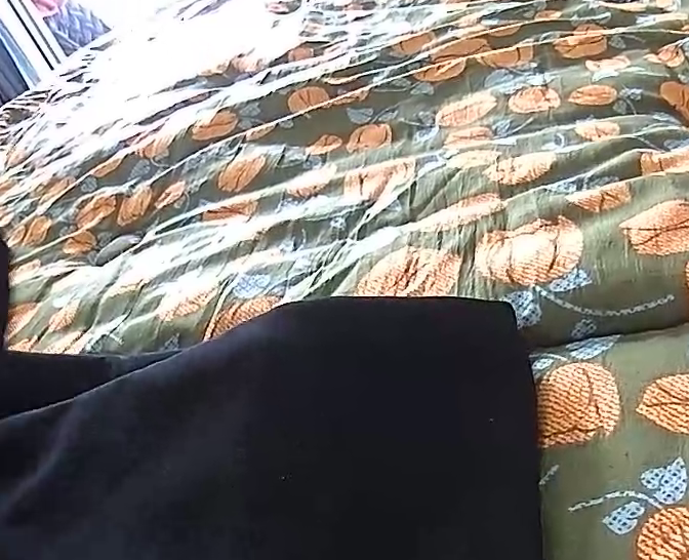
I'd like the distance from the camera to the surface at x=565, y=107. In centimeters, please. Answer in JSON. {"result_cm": 38.1}
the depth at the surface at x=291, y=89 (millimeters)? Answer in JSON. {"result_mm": 548}
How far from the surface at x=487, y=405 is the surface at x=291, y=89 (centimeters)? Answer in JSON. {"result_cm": 43.1}
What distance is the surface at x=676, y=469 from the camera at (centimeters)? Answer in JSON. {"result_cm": 15.3}
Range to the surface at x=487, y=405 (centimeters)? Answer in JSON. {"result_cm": 18.0}
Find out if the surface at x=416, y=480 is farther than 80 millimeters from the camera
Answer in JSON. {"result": true}
